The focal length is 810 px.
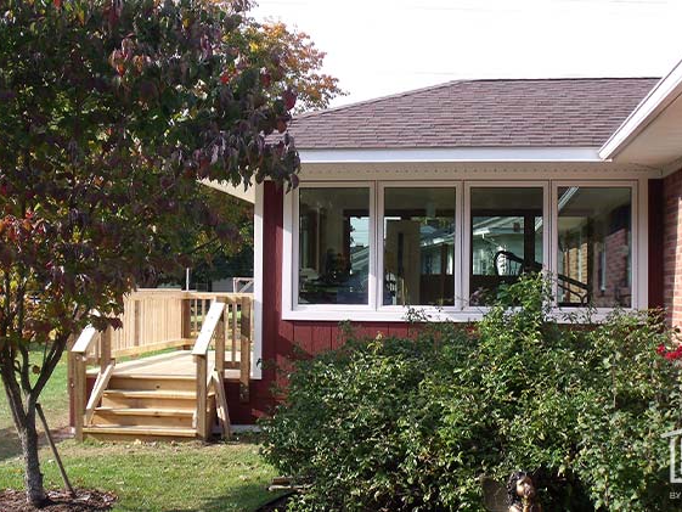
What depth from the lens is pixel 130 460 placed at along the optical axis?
24.7 ft

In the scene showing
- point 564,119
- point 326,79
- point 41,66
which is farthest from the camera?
point 326,79

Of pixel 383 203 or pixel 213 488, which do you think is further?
pixel 383 203

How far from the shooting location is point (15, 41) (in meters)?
4.97

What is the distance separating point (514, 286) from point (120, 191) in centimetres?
276

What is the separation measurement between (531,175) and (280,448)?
4310 mm

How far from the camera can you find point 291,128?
8.92 m

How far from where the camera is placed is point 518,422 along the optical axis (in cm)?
487

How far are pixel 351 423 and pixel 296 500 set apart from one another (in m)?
0.75

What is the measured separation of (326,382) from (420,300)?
3014 millimetres

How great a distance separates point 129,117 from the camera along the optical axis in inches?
210

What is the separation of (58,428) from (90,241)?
16.7 feet

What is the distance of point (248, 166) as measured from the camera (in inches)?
202

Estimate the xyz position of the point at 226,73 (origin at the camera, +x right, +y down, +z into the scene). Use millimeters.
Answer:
(-749, -1196, 5315)

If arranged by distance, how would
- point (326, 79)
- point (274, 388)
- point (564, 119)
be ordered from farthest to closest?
point (326, 79)
point (564, 119)
point (274, 388)

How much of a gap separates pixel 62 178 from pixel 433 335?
2922mm

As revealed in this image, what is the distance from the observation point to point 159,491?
6.29 meters

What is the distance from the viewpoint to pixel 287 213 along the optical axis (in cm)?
866

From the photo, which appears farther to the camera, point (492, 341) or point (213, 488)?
point (213, 488)

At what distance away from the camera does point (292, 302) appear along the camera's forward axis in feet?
28.2

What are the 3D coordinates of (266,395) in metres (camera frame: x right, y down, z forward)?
(-0.81, 1.53, 8.85)

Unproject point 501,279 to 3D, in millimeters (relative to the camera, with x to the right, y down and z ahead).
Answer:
(1665, 239, 8400)

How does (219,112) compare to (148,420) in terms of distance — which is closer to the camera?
(219,112)
